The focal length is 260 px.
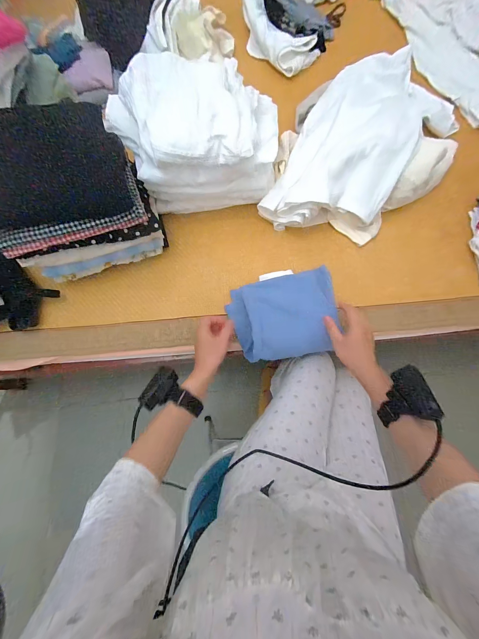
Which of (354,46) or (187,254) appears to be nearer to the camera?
(187,254)

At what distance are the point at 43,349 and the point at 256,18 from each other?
3.601 feet

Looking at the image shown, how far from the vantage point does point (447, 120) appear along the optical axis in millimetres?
639

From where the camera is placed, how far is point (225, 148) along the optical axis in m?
0.464

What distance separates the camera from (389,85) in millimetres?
626

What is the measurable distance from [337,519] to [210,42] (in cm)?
111.3

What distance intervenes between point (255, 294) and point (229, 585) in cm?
43.9

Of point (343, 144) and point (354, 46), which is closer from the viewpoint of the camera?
point (343, 144)

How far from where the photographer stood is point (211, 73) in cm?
45.4

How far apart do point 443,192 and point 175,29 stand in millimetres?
822

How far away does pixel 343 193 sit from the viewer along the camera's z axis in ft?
1.826

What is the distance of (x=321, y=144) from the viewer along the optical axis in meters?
0.584

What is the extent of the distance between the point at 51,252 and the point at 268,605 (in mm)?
575

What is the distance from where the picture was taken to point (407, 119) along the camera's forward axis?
1.818 feet

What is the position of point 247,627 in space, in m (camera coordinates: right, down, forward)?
(0.005, 0.201, 0.168)

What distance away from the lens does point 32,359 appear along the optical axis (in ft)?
2.220

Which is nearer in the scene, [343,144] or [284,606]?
[284,606]

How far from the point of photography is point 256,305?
534 mm

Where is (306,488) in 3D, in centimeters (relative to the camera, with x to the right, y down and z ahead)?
(11.0, 27.8, 42.5)

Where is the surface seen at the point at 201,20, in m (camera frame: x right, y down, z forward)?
(-0.097, -0.769, 0.665)

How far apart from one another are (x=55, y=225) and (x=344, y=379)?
0.644m

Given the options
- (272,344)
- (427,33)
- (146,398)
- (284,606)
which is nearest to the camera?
(284,606)

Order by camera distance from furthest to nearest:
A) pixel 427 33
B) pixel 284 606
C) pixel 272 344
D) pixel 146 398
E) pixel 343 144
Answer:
1. pixel 427 33
2. pixel 343 144
3. pixel 272 344
4. pixel 146 398
5. pixel 284 606
